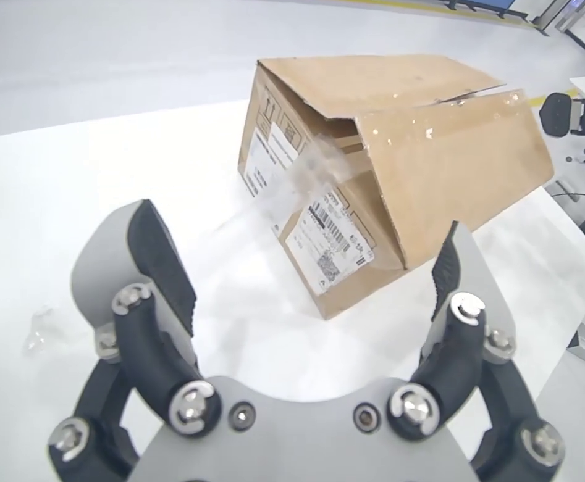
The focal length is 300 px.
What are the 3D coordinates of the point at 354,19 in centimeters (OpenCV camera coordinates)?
(48.2, -174.7, 210.9)

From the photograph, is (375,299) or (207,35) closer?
(375,299)

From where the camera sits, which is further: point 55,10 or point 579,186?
point 579,186

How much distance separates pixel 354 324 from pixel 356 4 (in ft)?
9.459

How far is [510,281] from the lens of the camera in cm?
46.4

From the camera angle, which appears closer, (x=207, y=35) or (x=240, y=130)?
(x=240, y=130)

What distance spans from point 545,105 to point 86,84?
1492 mm

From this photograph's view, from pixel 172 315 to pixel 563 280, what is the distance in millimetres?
671

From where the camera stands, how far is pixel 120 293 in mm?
77

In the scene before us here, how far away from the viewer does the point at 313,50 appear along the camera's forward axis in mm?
1736

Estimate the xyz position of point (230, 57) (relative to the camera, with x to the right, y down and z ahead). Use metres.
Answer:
(-0.335, -0.971, 1.469)

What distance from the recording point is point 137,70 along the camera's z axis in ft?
4.104

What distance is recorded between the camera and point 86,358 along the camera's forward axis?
271 millimetres

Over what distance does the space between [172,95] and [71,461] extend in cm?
145.0

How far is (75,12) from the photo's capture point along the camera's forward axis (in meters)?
1.295

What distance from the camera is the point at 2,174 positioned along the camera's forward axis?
31.3 centimetres

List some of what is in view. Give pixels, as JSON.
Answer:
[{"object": "small clear scrap", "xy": [43, 331]}]

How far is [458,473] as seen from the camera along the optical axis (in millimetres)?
51
